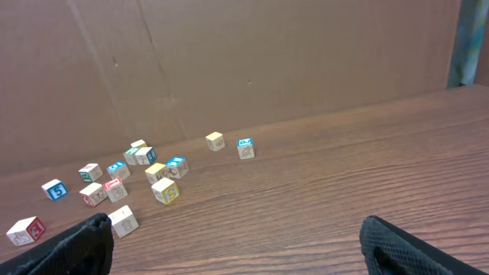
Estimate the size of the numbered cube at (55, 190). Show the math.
Physical size: about 4.0 cm
Endpoints: (50, 181), (59, 197)
Size in the image = sqrt((59 - 50)^2 + (197 - 181)^2) = 18 px
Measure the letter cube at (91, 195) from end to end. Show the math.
Physical size: about 4.0 cm
Endpoints: (84, 201), (103, 188)
Size in the image = sqrt((103 - 84)^2 + (201 - 188)^2) = 23 px
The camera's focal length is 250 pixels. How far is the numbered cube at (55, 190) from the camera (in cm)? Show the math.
Distance from the camera = focal length * physical size / size in the image = 250 * 4.0 / 18 = 55.6 cm
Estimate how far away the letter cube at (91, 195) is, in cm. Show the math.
Distance from the camera = focal length * physical size / size in the image = 250 * 4.0 / 23 = 43.5 cm
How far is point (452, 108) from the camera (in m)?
0.50
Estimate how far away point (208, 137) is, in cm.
55.4
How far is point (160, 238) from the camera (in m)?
0.35
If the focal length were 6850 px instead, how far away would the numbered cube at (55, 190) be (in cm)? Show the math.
Distance from the camera = focal length * physical size / size in the image = 6850 * 4.0 / 18 = 1522.2 cm
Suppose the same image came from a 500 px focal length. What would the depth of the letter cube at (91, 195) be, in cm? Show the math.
Distance from the camera = focal length * physical size / size in the image = 500 * 4.0 / 23 = 87.0 cm
